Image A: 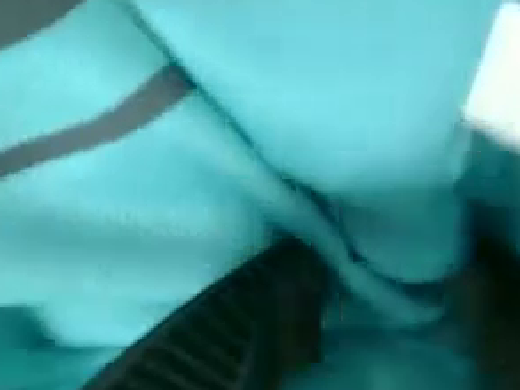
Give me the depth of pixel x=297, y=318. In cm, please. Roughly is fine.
The z-distance from the camera to pixel x=297, y=318 is 12 cm.
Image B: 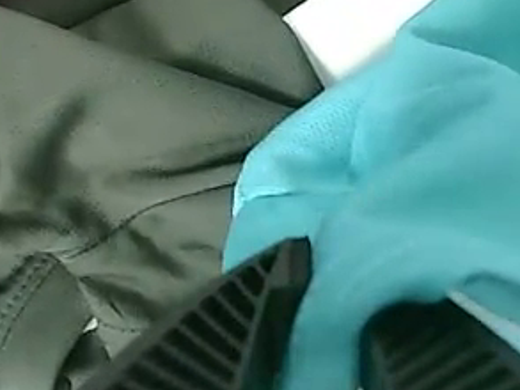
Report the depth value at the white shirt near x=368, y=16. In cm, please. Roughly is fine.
The depth of the white shirt near x=368, y=16 is 22 cm.
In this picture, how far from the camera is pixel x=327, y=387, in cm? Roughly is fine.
Pixel x=327, y=387 is at a depth of 12 cm.
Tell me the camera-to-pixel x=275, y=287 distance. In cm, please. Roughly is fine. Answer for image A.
Pixel x=275, y=287 appears at a camera distance of 12 cm.
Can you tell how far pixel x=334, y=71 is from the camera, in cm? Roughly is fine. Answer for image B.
Pixel x=334, y=71 lies at roughly 22 cm from the camera.
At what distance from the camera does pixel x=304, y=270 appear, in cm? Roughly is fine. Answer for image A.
The distance between the lens and pixel x=304, y=270 is 12 cm.
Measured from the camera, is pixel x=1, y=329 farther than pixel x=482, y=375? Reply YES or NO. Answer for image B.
YES
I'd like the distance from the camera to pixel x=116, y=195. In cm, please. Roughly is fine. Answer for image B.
From where the picture was taken, pixel x=116, y=195 is about 22 cm away.
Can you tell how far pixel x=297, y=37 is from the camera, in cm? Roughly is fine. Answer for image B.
The range from the camera to pixel x=297, y=37 is 22 cm.
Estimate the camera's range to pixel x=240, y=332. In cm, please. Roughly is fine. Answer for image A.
Pixel x=240, y=332 sits 11 cm from the camera.
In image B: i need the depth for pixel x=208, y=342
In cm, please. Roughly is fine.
Pixel x=208, y=342 is at a depth of 11 cm.
